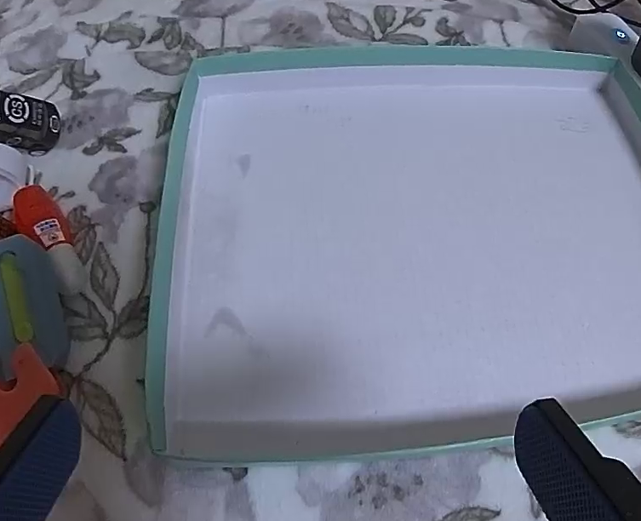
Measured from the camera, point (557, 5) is 364 millimeters away.
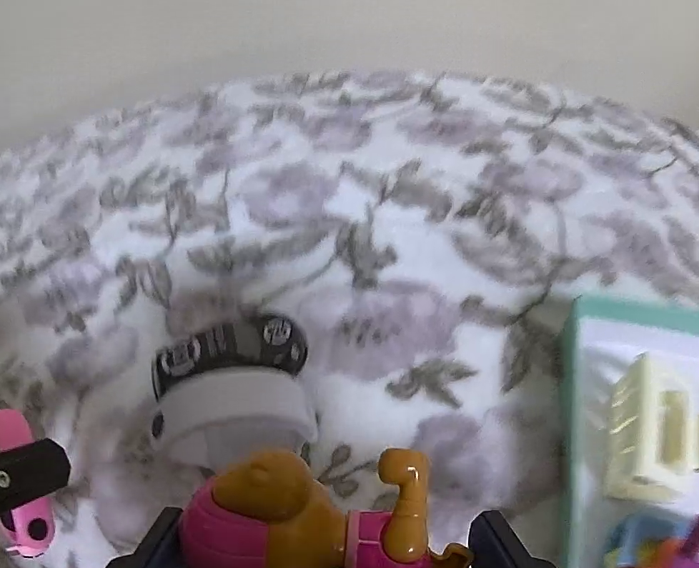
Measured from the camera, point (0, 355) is 237 millimeters away.
